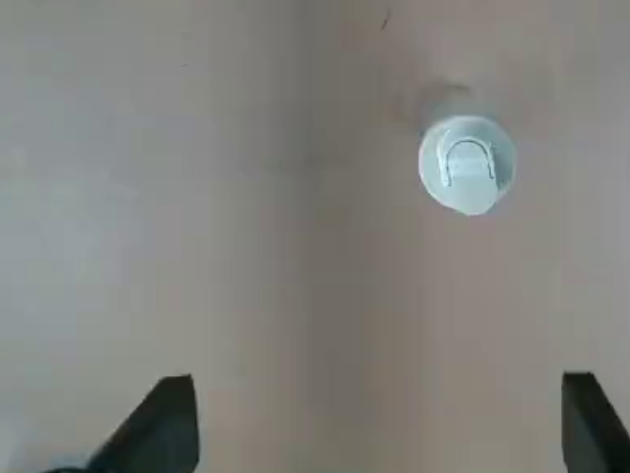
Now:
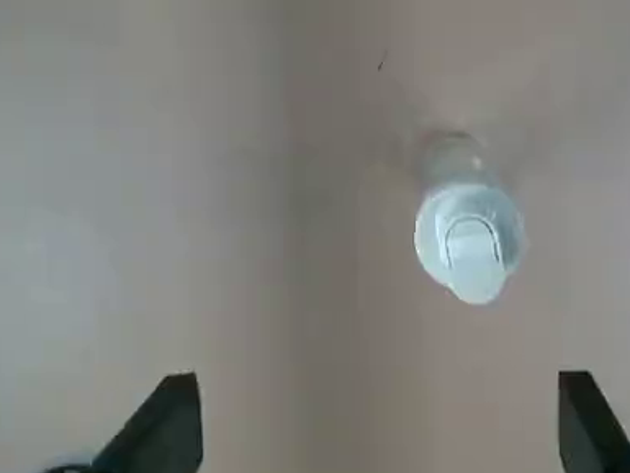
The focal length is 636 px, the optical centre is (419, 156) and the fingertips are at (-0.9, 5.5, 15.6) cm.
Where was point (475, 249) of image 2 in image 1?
[472, 169]
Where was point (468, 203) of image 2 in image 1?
[467, 130]
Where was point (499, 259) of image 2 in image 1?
[493, 179]
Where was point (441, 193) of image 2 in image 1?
[441, 126]
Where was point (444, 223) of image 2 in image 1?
[444, 146]
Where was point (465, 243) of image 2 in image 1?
[463, 163]
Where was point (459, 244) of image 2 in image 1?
[457, 163]
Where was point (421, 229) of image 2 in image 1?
[423, 157]
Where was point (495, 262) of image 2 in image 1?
[489, 181]
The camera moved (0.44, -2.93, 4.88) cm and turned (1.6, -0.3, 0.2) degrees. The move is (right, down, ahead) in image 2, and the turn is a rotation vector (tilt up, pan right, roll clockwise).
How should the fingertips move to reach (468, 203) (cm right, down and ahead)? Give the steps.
Match in image 1: (467, 130)
Lens distortion: small
Corrected for the turn = (467, 130) rotated by (-1.6, 0.3, -0.2) degrees = (470, 148)
Disparity in y = 148 - 203 = -55 px
Pixels from centre = 148 - 156 = -8 px
Depth = (focal length * move down - pixels from centre * move ahead) / disparity = (636 * (-2.93) - (-8) * 4.88) / (-55) = (-1863.48 - (-39.04)) / (-55) = -1824.44 / (-55) = 33.2 cm
Right of the camera = (x - centre x) * depth / focal length = (468 - 419) * 33.2 / 636 = 2.6 cm
Down from the camera = (y - centre y) * depth / focal length = (203 - 156) * 33.2 / 636 = 2.5 cm
Offset = (right, down, depth) - fingertips = (2.6, 2.5, 33.2) - (-0.9, 5.5, 15.6) = (3.5, -3.0, 17.6) cm
Between the fingers? no
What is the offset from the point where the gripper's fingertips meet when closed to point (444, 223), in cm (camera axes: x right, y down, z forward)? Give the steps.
Match in image 1: (444, 146)
Lens distortion: small
Corrected for the turn = (444, 146) rotated by (-1.6, 0.3, -0.2) degrees = (447, 164)
Disparity in y = 164 - 223 = -59 px
Pixels from centre = 164 - 156 = 8 px
Depth = (focal length * move down - pixels from centre * move ahead) / disparity = (636 * (-2.93) - 8 * 4.88) / (-59) = (-1863.48 - 39.04) / (-59) = -1902.52 / (-59) = 32.2 cm
Right of the camera = (x - centre x) * depth / focal length = (444 - 419) * 32.2 / 636 = 1.3 cm
Down from the camera = (y - centre y) * depth / focal length = (223 - 156) * 32.2 / 636 = 3.4 cm
Offset = (right, down, depth) - fingertips = (1.3, 3.4, 32.2) - (-0.9, 5.5, 15.6) = (2.2, -2.1, 16.6) cm
Between the fingers? no
